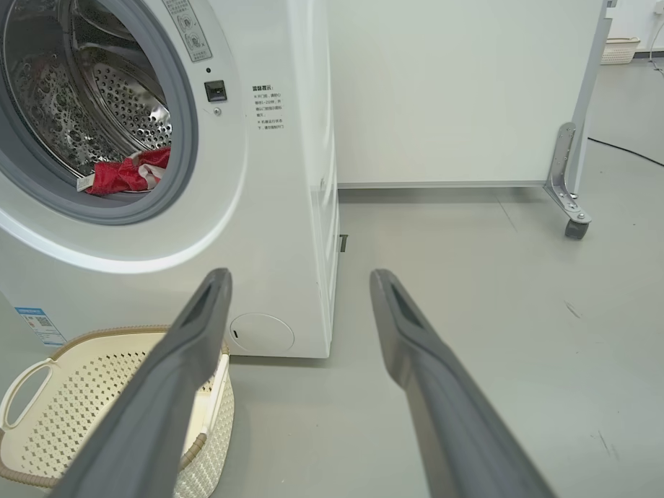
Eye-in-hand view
If I'm looking through this camera, how far away is pixel (x=172, y=168)? Reply in plain English.
About 409 millimetres.

If I'm looking through this camera, how far away is pixel (x=48, y=136)? Reply in plain English.
About 576 millimetres.

If I'm looking through this camera, how far away is pixel (x=198, y=189)? Reply in plain English.
About 431 millimetres.

If I'm looking through this camera, how far away is pixel (x=593, y=193)? Reply in plain English.
About 1079 millimetres.

If I'm looking through this camera, how far away is pixel (x=249, y=6)? Reply in plain English.
About 303 millimetres.

If I'm looking through this camera, how far away is pixel (x=242, y=67)? Reply in plain English.
About 331 millimetres.

what's the real distance pixel (x=249, y=6) to pixel (x=48, y=136)
Reply in plain English.
The distance is about 519 millimetres.

